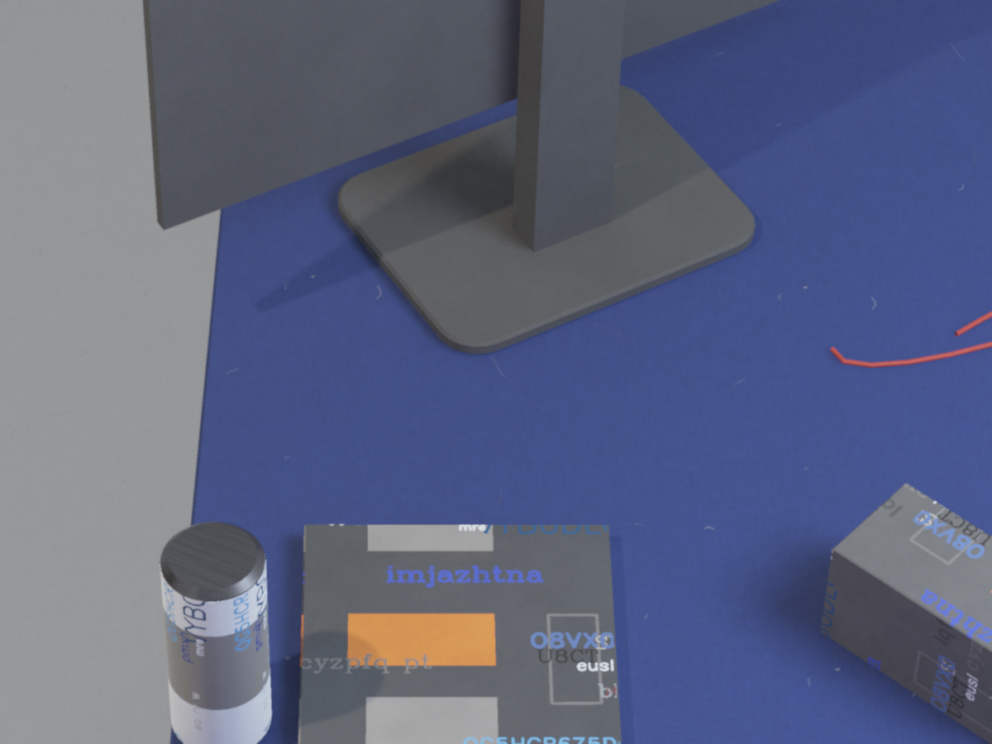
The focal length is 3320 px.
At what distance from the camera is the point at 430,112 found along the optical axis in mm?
1925

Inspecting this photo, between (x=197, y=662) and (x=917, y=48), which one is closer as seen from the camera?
(x=197, y=662)

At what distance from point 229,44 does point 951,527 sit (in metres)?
0.470

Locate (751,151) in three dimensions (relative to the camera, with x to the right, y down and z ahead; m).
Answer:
(0.162, -0.139, 2.099)

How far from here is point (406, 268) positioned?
6.570 ft

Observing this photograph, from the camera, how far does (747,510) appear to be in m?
1.885

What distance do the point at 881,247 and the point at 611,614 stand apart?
0.355 metres

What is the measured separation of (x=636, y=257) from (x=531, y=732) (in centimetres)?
37.5

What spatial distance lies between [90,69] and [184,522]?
25.96 inches

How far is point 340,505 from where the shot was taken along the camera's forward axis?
1.880 m

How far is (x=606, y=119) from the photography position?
1.970 meters

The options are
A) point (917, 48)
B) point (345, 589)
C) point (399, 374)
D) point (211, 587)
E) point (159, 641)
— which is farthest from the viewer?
point (159, 641)

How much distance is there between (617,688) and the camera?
5.823 feet

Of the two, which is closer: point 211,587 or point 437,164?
point 211,587

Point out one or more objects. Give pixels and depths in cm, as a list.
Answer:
- monitor [471,194]: 205.0 cm

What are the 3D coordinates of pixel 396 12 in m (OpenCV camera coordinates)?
(-0.056, -0.201, 1.857)

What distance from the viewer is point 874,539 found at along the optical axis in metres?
1.778

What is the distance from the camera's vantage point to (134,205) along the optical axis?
338.3 centimetres
